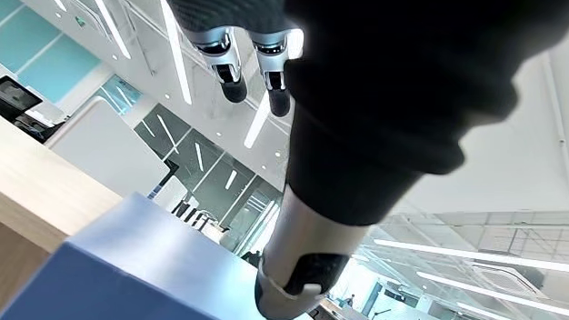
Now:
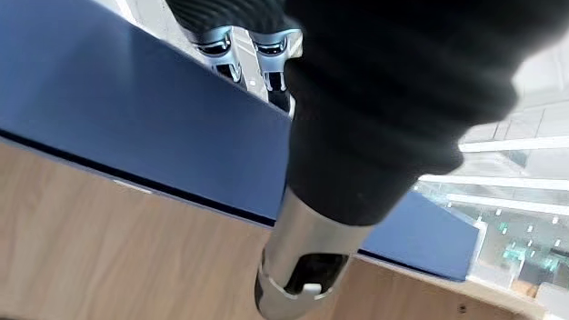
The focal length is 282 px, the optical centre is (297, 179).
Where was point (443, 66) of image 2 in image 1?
on the gripper
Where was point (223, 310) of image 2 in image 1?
out of view
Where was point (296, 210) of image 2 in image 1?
on the gripper
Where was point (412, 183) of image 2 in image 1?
on the gripper
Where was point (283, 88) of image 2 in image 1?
on the gripper
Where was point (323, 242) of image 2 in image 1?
on the gripper
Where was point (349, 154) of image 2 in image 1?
on the gripper
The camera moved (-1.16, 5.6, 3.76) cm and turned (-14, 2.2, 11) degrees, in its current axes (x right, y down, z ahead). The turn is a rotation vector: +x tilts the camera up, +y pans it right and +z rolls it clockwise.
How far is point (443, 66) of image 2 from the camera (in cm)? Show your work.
In image 1: it moves with the camera, so can't triangulate
Depth by eye ~ 5.2 cm
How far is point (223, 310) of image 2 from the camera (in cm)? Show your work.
In image 1: out of view, so can't triangulate
Depth by eye ~ 53.9 cm
